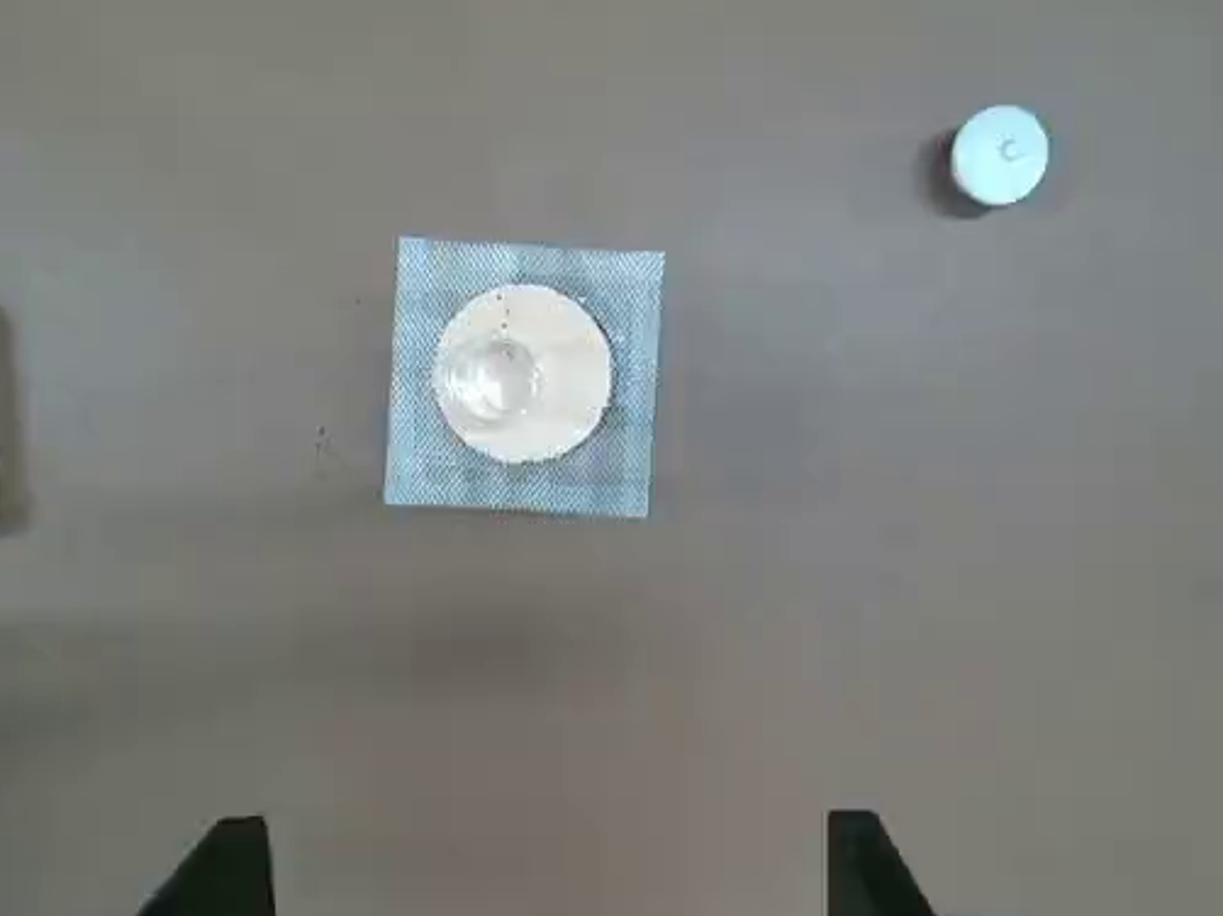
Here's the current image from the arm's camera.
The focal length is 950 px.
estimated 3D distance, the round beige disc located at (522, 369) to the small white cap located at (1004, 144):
30 centimetres
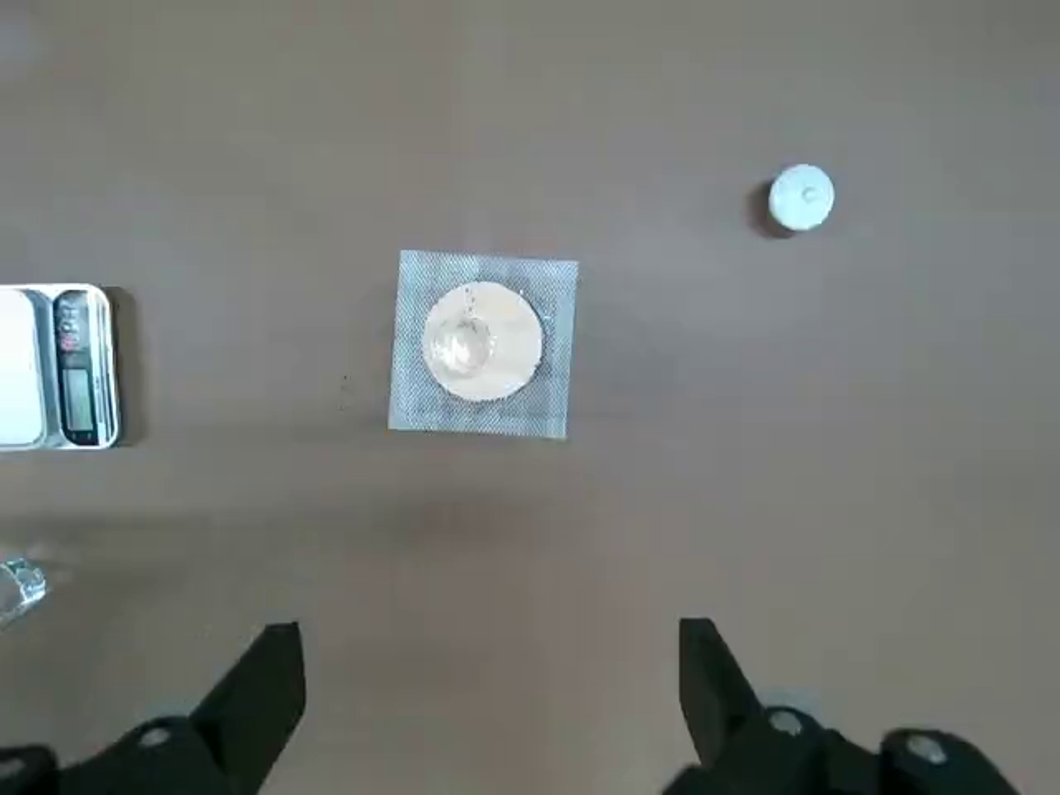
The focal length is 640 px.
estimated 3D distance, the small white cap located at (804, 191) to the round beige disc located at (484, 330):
30 centimetres
